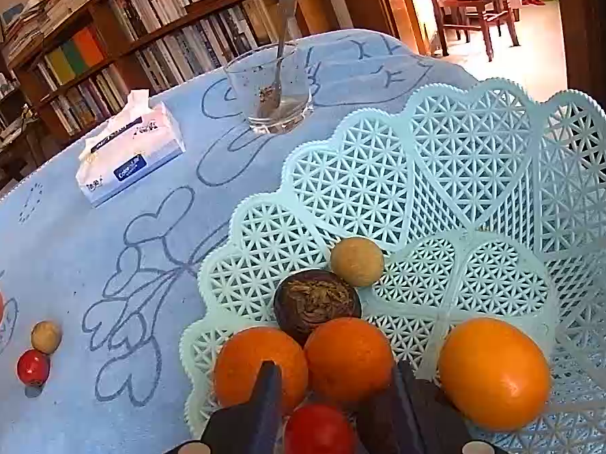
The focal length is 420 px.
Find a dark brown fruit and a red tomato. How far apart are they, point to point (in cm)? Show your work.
Dark brown fruit: at (311, 298), depth ≈ 18.8 cm
Red tomato: at (319, 436), depth ≈ 13.5 cm
Offset across the image ≈ 4.4 cm
Depth offset = 18.8 - 13.5 = 5.3 cm
Straight-line distance = sqrt(offset across the image^2 + depth offset^2) = sqrt(4.4^2 + 5.3^2) = 6.9 cm
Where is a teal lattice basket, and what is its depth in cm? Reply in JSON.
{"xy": [516, 208], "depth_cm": 19.2}
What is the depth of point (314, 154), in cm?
22.5
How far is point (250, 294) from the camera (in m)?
0.208
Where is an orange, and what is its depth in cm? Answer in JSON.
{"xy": [493, 371], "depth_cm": 12.7}
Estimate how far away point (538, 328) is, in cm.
15.9
